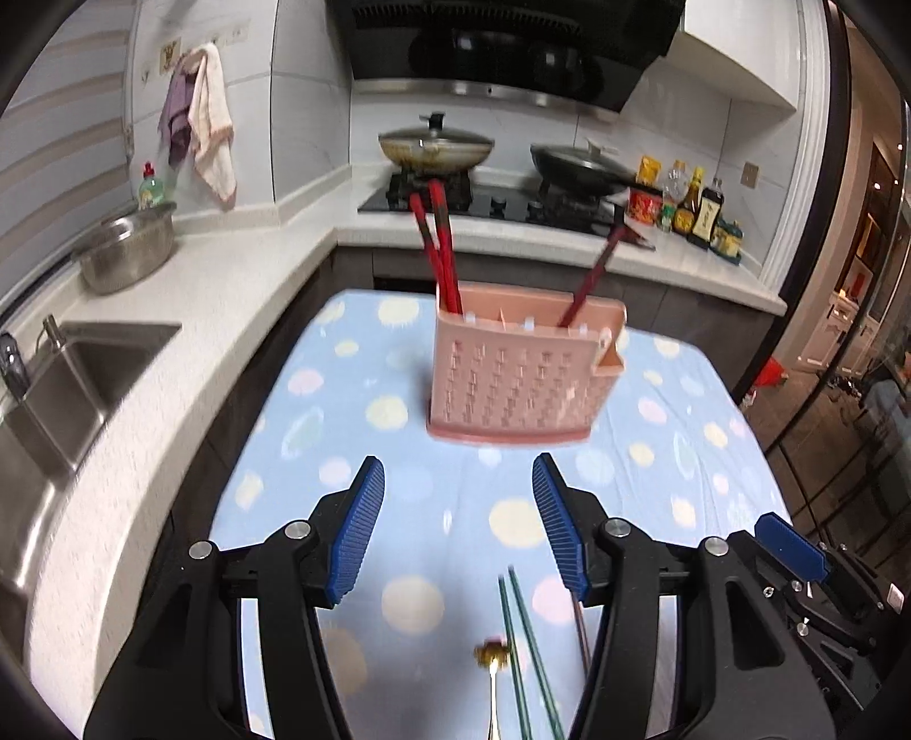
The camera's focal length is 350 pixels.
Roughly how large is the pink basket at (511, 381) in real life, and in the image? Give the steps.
Physical size ≈ 15.7 cm
Edges: (521, 443), (534, 289)
Size in the image = √((534 - 521)² + (443 - 289)²) = 155 px
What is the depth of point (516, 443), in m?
0.359
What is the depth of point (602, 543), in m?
0.072
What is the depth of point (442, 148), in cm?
71.8
